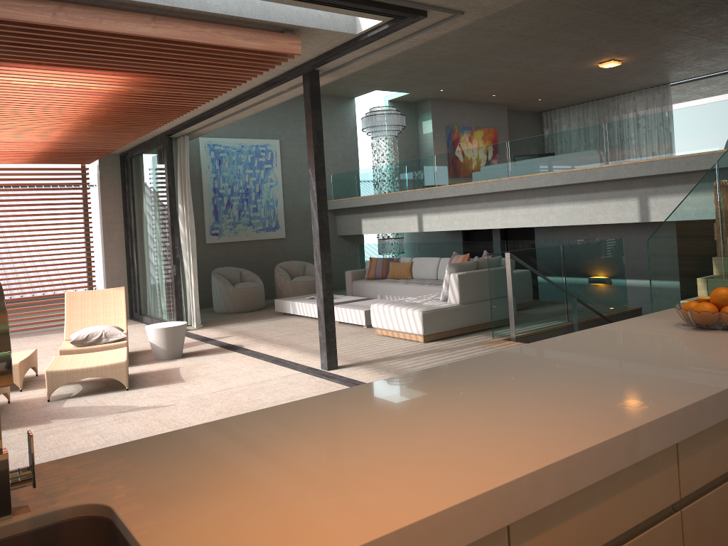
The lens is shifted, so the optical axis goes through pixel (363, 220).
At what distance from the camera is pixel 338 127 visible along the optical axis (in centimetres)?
1401

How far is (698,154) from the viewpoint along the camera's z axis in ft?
23.4

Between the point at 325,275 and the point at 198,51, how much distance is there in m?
2.47

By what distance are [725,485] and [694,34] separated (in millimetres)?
11005

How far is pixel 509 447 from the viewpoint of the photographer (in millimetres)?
1344

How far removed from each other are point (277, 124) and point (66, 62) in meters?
8.43

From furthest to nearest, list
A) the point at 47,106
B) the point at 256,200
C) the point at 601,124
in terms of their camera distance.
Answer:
the point at 256,200 → the point at 601,124 → the point at 47,106

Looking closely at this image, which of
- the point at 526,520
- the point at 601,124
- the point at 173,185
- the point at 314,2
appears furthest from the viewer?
the point at 173,185

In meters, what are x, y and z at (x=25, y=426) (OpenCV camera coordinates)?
(-2.68, 1.63, 4.97)

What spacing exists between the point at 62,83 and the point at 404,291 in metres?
6.21

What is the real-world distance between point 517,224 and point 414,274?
2.17 m

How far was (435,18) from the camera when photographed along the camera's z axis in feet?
15.9

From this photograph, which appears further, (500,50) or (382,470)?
(500,50)

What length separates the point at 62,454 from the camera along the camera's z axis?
13.9 feet

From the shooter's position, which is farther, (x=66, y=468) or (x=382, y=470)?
(x=66, y=468)

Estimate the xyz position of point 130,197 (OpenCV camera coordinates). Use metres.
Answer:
(-4.03, -0.40, 10.83)

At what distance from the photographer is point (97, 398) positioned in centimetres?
570

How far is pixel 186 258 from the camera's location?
973 centimetres

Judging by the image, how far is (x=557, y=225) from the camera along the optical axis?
912cm

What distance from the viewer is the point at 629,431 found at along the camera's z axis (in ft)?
4.61

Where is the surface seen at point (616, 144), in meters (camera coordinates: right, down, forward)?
(3.29, -0.99, 8.19)

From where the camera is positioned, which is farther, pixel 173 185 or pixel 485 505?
pixel 173 185

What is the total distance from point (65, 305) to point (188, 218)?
2.32 meters
